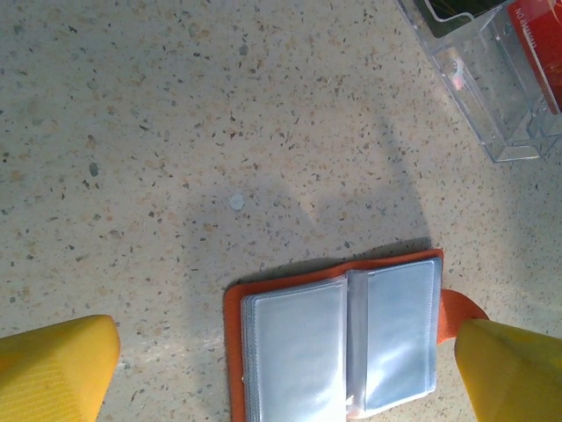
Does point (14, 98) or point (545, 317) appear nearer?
point (14, 98)

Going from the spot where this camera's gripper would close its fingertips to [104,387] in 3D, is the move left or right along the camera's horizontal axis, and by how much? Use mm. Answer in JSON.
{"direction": "left", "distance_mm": 47}

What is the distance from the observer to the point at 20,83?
0.126m

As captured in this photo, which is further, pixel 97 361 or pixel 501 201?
pixel 501 201

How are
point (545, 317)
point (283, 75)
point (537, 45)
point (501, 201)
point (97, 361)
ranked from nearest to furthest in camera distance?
point (97, 361), point (283, 75), point (537, 45), point (501, 201), point (545, 317)

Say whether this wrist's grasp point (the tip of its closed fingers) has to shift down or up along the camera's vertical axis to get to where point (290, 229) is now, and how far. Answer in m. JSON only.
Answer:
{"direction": "up", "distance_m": 0.024}

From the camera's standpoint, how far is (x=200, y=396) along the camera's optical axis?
17.5 centimetres

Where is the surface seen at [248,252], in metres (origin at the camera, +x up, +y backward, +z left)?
(-0.022, -0.176, 0.016)

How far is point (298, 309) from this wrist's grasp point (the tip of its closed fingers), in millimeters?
85

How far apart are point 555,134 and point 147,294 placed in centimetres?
32.6

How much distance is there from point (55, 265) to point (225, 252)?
0.236 ft

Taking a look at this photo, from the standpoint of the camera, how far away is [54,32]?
0.421ft

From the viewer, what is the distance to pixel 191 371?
171 mm

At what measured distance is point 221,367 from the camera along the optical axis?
7.00 inches

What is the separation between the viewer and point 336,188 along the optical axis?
7.60 inches

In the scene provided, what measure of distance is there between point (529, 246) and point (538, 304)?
0.061 meters

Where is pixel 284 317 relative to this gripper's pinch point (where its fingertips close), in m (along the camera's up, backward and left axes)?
(-0.020, -0.081, -0.001)

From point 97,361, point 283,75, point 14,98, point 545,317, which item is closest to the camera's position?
point 97,361

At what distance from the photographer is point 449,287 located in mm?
247

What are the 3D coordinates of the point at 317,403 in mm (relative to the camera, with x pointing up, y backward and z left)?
(-108, -190, -20)

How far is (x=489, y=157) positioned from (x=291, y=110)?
0.536 feet

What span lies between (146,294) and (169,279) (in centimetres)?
1.2

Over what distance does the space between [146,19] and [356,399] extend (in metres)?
0.230

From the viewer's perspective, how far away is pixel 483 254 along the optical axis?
10.21 inches

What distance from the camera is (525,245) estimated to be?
282mm

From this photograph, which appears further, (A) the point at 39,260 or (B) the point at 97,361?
(A) the point at 39,260

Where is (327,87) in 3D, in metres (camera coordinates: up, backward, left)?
(0.065, -0.182, -0.025)
